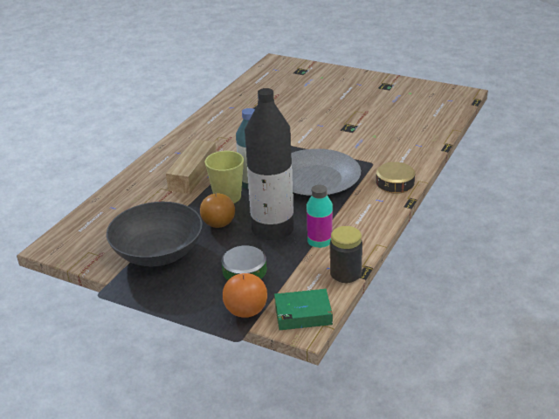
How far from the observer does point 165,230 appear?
163.4 centimetres

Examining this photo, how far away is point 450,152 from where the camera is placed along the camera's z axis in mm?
1896

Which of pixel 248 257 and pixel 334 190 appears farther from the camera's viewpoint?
pixel 334 190

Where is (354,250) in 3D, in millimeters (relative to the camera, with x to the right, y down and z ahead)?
(136, 76, 1444)

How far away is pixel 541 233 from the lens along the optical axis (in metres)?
2.761

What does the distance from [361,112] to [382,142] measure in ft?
0.551

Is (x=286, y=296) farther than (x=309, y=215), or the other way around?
(x=309, y=215)

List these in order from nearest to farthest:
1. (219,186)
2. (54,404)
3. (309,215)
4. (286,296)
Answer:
(286,296) → (309,215) → (219,186) → (54,404)

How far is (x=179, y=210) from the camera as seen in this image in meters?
1.631

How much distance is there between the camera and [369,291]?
8.329ft

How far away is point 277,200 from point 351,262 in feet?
0.676

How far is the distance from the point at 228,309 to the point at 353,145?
67.1 cm

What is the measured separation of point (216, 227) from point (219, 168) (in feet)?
0.535

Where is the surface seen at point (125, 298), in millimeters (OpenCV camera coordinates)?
(-288, 165, 1478)

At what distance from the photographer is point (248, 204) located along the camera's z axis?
1722 millimetres

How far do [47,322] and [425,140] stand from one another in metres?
1.321

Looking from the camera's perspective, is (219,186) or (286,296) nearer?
(286,296)

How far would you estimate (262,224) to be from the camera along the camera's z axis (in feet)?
5.230

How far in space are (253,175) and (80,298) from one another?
1238 millimetres

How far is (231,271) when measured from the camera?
1482 mm

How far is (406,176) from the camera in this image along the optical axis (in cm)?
172.6

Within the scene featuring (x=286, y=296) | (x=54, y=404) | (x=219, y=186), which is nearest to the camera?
(x=286, y=296)

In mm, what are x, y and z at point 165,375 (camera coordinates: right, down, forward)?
(-326, 476, 2269)
